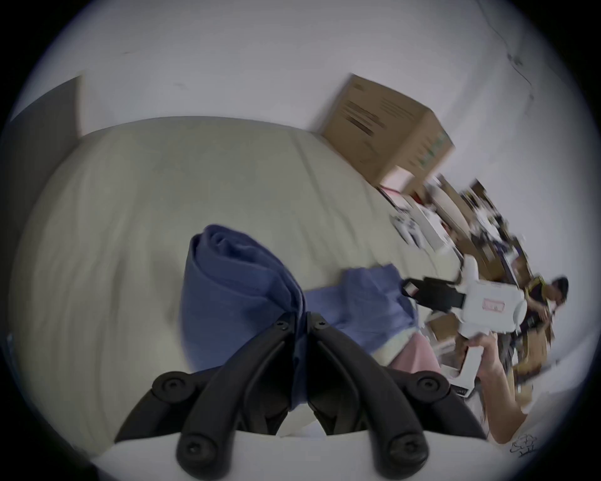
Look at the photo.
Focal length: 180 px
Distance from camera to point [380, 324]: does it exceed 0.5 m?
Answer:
no
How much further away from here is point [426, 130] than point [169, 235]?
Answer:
0.300 m
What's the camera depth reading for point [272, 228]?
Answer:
0.396 m
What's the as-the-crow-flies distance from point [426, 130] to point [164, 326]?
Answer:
1.094 m
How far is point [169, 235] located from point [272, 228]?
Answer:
0.223 m
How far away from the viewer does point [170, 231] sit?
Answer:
0.289 m
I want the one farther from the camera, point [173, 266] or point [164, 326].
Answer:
point [173, 266]
